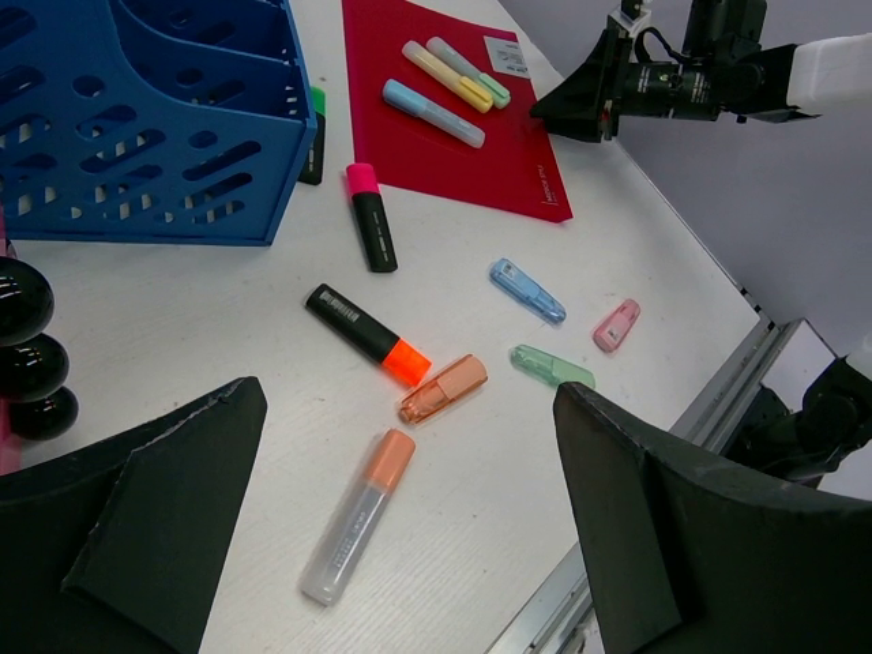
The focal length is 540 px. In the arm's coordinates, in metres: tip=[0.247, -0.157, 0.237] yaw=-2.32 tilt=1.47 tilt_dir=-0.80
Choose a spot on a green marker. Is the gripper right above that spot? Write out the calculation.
Green marker: at (540, 364)
Going straight down, the gripper lands at: (255, 539)
Offset right in the image: about 0.217 m
Offset up in the image: about 0.165 m
Image right, in the arm's axes = (cos(yaw), sin(yaw)) = (cos(-2.32), sin(-2.32)) = (-0.681, -0.732)
Image up, in the arm's axes = (-sin(yaw), cos(yaw)) = (0.732, -0.681)
Move = offset right * image right + offset up * image up = 0.217 * (-0.681, -0.732) + 0.165 * (0.732, -0.681) = (-0.027, -0.271) m
New position = tip + move = (0.247, -0.157) + (-0.027, -0.271) = (0.220, -0.428) m
Length of the move = sqrt((-0.027)^2 + (-0.271)^2) = 0.272 m
Lined up (within 0.02 m)? 0.272 >= 0.02, so no
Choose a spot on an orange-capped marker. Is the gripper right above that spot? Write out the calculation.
Orange-capped marker: at (331, 568)
Going straight down, the gripper lands at: (255, 539)
Offset right in the image: about 0.047 m
Offset up in the image: about -0.014 m
Image right, in the arm's axes = (cos(yaw), sin(yaw)) = (cos(-2.32), sin(-2.32)) = (-0.681, -0.732)
Image up, in the arm's axes = (-sin(yaw), cos(yaw)) = (0.732, -0.681)
Move = offset right * image right + offset up * image up = 0.047 * (-0.681, -0.732) + (-0.014) * (0.732, -0.681) = (-0.042, -0.025) m
New position = tip + move = (0.247, -0.157) + (-0.042, -0.025) = (0.205, -0.182) m
Length of the move = sqrt((-0.042)^2 + (-0.025)^2) = 0.049 m
Lined up (within 0.02 m)? 0.049 >= 0.02, so no
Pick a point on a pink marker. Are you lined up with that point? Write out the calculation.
Pink marker: at (613, 330)
Going straight down, the gripper lands at: (255, 539)
Offset right in the image: about 0.312 m
Offset up in the image: about 0.224 m
Image right, in the arm's axes = (cos(yaw), sin(yaw)) = (cos(-2.32), sin(-2.32)) = (-0.681, -0.732)
Image up, in the arm's axes = (-sin(yaw), cos(yaw)) = (0.732, -0.681)
Move = offset right * image right + offset up * image up = 0.312 * (-0.681, -0.732) + 0.224 * (0.732, -0.681) = (-0.049, -0.381) m
New position = tip + move = (0.247, -0.157) + (-0.049, -0.381) = (0.198, -0.538) m
Length of the move = sqrt((-0.049)^2 + (-0.381)^2) = 0.384 m
Lined up (within 0.02 m)? 0.384 >= 0.02, so no
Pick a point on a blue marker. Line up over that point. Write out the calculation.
Blue marker: at (507, 275)
Going straight down, the gripper lands at: (255, 539)
Offset right in the image: about 0.187 m
Offset up in the image: about 0.249 m
Image right, in the arm's axes = (cos(yaw), sin(yaw)) = (cos(-2.32), sin(-2.32)) = (-0.681, -0.732)
Image up, in the arm's axes = (-sin(yaw), cos(yaw)) = (0.732, -0.681)
Move = offset right * image right + offset up * image up = 0.187 * (-0.681, -0.732) + 0.249 * (0.732, -0.681) = (0.055, -0.306) m
New position = tip + move = (0.247, -0.157) + (0.055, -0.306) = (0.302, -0.463) m
Length of the move = sqrt(0.055^2 + (-0.306)^2) = 0.311 m
Lined up already (within 0.02 m)? 0.311 >= 0.02, so no
